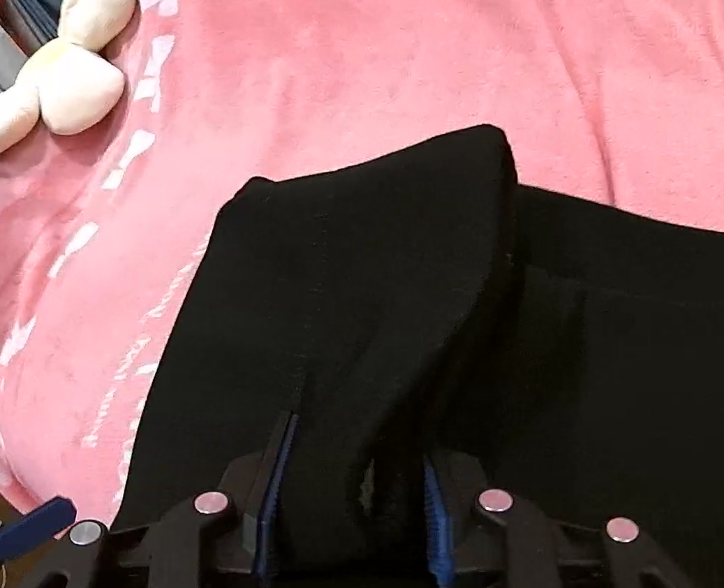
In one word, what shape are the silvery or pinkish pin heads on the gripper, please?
Round

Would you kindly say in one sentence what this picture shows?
The picture shows a gripper pinching a piece of dark fabric that is spread over a pink surface.

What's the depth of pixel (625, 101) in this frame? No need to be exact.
Estimated at 261mm.

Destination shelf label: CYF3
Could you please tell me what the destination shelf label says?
The destination shelf label says CYF3.

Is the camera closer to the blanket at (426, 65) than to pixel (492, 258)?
no

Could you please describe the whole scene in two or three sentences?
A black garment lies on a soft pink blanket with white markings, and a gripper with blue-lined jaws is holding a fold of it. Part of a cream plush toy can be seen in the upper left corner.

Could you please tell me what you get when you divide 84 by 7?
It is twelve.

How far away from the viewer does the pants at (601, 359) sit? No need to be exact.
I'd estimate 140mm.

